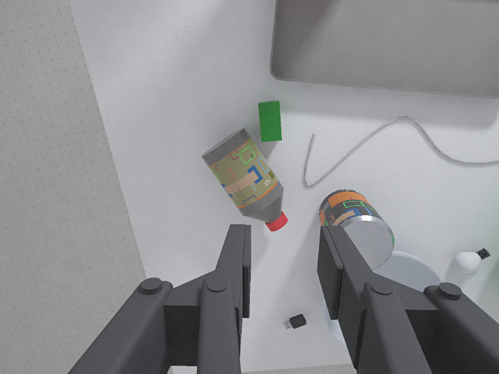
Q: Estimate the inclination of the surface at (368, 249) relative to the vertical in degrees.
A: 90
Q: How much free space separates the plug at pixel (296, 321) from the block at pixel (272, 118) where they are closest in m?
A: 0.29
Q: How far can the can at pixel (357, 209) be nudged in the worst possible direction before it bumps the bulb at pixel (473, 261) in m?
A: 0.14
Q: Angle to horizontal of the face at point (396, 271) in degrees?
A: 8
